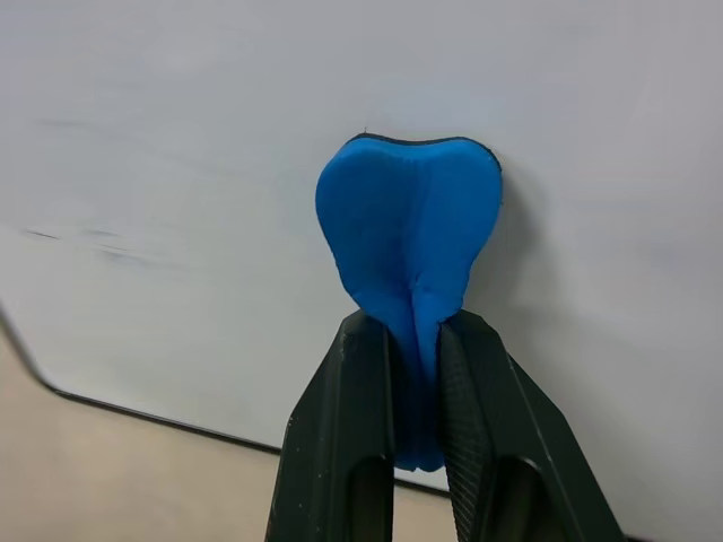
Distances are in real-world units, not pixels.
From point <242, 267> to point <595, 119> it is 82 mm.
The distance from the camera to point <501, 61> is 74 mm.
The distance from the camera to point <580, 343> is 102 mm.
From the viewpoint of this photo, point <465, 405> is 69 mm away.
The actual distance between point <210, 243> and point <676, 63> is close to 98 mm.
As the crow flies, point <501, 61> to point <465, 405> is 57 mm.
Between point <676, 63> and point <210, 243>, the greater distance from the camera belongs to point <210, 243>.
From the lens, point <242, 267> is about 112 mm away.
